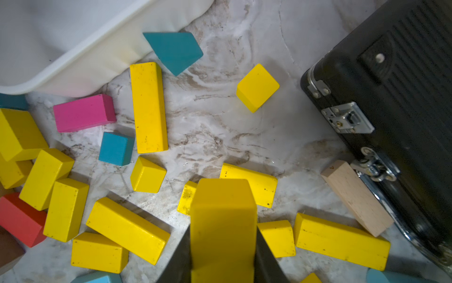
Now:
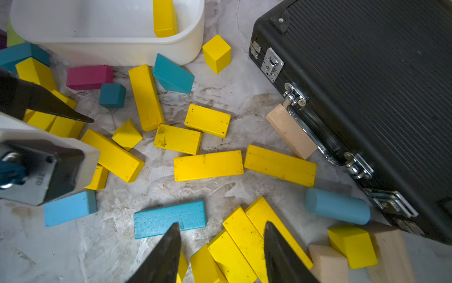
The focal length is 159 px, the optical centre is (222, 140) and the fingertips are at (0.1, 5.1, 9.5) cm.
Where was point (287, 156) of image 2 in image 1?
[351, 231]
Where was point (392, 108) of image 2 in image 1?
out of view
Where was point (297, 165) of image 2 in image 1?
[366, 245]
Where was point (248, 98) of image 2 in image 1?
[298, 148]
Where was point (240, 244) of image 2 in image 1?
out of view
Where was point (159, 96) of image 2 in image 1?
[178, 147]
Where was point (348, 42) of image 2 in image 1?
out of view
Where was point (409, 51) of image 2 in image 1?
out of view
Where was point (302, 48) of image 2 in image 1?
[411, 108]
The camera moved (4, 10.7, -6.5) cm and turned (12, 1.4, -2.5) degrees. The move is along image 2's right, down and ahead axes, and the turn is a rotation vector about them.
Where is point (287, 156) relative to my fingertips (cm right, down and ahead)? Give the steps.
In image 1: (351, 231)
Lens distortion: small
With the camera's turn undone = (351, 231) rotated by (-12, -1.4, 2.5) degrees = (360, 286)
Shift in y = 286 - 156 = 130 px
Pixels from centre = 286 - 140 = 146 px
Depth = (focal length * move down - pixels from centre * move ahead) / shift = (159 * 10.7 - 146 * (-6.5)) / 130 = (1701.3 - (-949)) / 130 = 2650.3 / 130 = 20.4 cm
Right of the camera ~ 8.3 cm
Down from the camera ~ 1.8 cm
From the fingertips = (right, down, depth) - fingertips = (8.3, 1.8, 20.4) - (0.1, 5.1, 9.5) = (8.2, -3.3, 10.9) cm
Between the fingers? no
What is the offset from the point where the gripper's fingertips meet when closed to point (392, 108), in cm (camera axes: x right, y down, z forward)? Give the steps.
In image 1: out of view, so can't triangulate
Depth by eye ~ 16.7 cm
Right of the camera ~ 17.9 cm
Down from the camera ~ -3.1 cm
From the fingertips = (right, down, depth) - fingertips = (17.9, -3.1, 16.7) - (0.1, 5.1, 9.5) = (17.8, -8.2, 7.2) cm
Between the fingers? no
